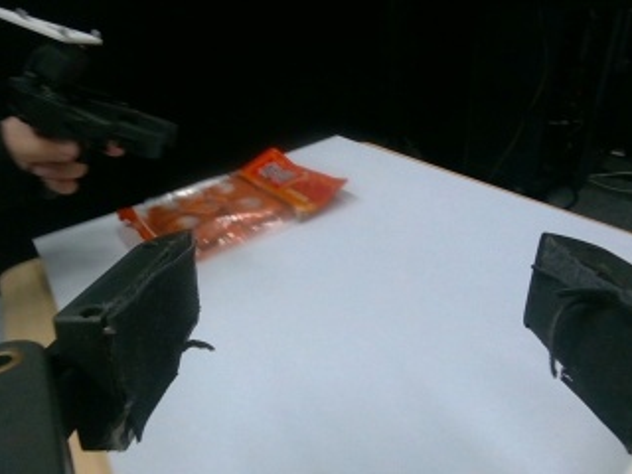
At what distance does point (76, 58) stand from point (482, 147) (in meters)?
1.454

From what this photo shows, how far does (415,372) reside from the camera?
318 mm

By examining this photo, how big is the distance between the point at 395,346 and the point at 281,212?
0.244 m

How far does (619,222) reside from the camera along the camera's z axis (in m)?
1.567

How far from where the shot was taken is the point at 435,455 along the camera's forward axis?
0.864 ft

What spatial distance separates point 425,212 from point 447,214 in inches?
1.01

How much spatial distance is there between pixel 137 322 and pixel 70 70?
1.372ft

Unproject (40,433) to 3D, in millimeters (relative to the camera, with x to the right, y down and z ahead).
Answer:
(-32, 23, 49)

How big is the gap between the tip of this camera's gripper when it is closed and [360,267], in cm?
32.7

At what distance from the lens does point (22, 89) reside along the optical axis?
0.371 m

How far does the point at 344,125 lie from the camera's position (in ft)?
5.345

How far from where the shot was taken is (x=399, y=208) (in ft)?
1.739

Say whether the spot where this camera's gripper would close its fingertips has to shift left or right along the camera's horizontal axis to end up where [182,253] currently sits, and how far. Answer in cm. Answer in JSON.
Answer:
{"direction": "left", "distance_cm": 3.7}

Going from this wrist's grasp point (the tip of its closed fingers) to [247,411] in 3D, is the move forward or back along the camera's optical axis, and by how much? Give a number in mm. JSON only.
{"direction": "forward", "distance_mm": 191}

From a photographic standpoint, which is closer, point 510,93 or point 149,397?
point 149,397

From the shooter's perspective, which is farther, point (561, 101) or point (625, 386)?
point (561, 101)

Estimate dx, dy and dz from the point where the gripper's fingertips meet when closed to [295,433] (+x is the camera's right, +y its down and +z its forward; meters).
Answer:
(-0.023, 0.125, 0.174)

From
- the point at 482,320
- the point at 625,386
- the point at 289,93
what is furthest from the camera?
the point at 289,93

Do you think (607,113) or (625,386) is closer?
(625,386)

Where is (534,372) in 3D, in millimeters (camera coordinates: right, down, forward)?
(157, 98, 307)

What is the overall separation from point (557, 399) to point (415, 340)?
0.105m

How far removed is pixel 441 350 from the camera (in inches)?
13.11

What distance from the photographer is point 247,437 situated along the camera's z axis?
0.940 feet

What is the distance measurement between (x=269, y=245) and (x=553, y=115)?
1.601 metres

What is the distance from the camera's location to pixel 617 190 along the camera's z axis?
1.754 m

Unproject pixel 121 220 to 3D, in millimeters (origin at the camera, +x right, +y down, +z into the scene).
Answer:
(-249, -21, 551)

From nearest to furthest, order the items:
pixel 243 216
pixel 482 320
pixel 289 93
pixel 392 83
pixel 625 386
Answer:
pixel 625 386, pixel 482 320, pixel 243 216, pixel 289 93, pixel 392 83
